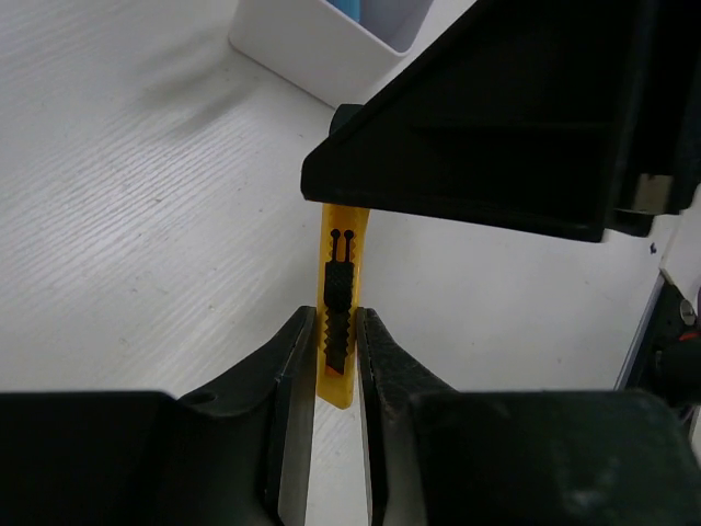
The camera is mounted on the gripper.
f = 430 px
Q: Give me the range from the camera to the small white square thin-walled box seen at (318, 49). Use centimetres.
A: 24.8
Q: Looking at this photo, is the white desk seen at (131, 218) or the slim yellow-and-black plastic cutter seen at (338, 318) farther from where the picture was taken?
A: white desk
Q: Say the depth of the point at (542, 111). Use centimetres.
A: 10.2
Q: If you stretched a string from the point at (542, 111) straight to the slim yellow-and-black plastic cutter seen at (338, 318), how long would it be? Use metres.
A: 0.085
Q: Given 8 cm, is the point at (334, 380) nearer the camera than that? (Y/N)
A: N.
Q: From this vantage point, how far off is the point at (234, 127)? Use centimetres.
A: 25.8
